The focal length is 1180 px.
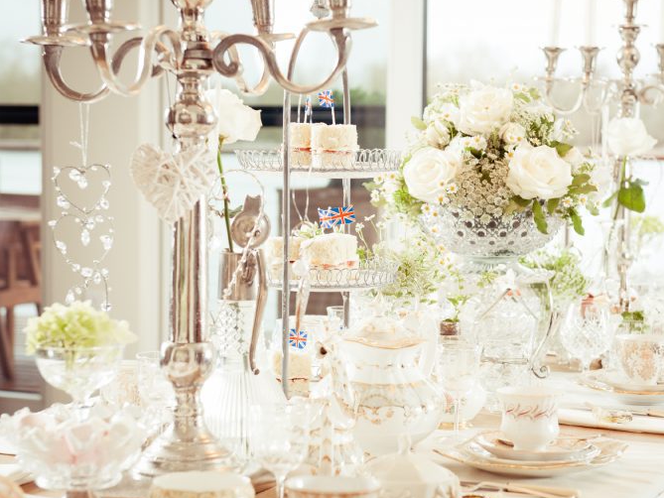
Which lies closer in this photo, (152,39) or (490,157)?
(152,39)

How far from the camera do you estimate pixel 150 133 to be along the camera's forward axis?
4763 mm

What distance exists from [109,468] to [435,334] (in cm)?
74

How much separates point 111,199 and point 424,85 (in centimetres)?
138

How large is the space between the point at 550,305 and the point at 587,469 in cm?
61

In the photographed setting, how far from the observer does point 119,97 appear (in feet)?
15.2

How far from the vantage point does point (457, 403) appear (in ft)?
6.07

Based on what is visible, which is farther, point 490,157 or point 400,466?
point 490,157

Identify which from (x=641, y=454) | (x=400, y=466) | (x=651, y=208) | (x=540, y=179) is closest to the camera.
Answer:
(x=400, y=466)

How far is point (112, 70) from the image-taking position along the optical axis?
1448mm

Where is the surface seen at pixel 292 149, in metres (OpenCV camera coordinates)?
(-0.07, -0.19, 2.22)

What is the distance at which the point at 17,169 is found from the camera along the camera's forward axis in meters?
5.37

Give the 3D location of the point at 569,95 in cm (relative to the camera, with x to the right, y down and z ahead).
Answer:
(110, -71, 541)

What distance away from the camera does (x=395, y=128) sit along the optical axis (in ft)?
15.8

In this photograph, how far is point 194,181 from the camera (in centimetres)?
148

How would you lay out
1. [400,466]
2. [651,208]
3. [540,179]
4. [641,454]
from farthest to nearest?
[651,208] > [540,179] > [641,454] > [400,466]

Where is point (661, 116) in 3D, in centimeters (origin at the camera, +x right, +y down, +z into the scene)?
(172, -69, 609)

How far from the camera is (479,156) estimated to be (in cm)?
225

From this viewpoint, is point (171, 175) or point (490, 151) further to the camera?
point (490, 151)

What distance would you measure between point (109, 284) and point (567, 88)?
2.23 m

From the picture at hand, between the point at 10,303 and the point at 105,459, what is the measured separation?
4.31 metres

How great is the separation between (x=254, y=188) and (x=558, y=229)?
2.48 meters

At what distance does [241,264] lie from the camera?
1.63 m
